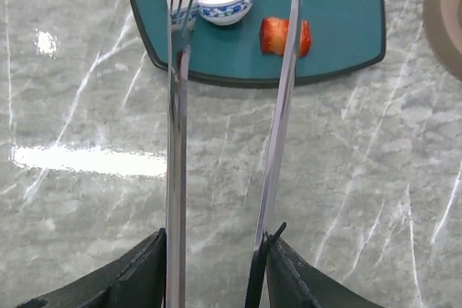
**By how much, and which way, is the orange-red food at <273, 27> off to the side of the gripper?**
For the orange-red food at <273, 27>: 3.3 cm to the right.

**By how much, and which way, is the teal plate at <343, 8> off to the side of the gripper?**
For the teal plate at <343, 8>: 8.7 cm to the right.

**Say the depth of the orange-red food at <273, 27>.**
Roughly 23.9 cm from the viewpoint.

**How far in the gripper's pointing direction does the teal plate at <343, 8> lie beyond the fingertips?**
About 19.8 cm, forward only.

